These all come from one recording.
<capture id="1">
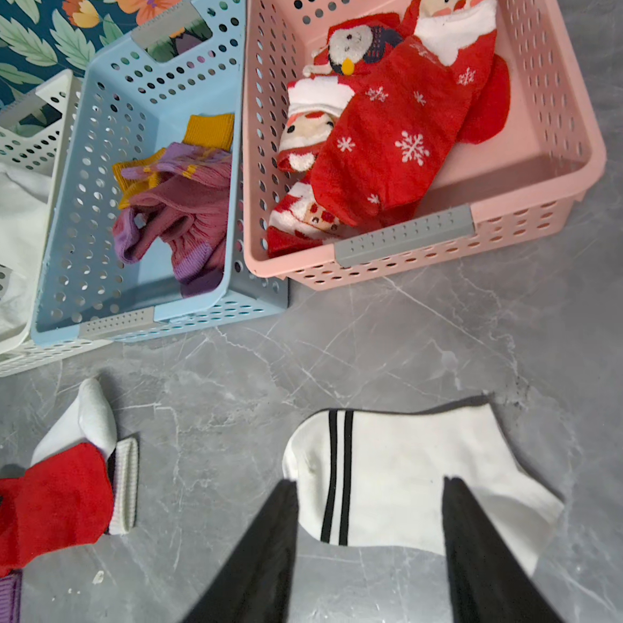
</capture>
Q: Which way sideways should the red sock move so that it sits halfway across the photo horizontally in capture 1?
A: right
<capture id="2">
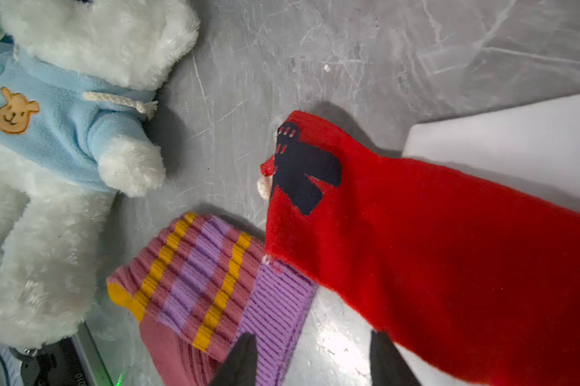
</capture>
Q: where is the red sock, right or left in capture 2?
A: right
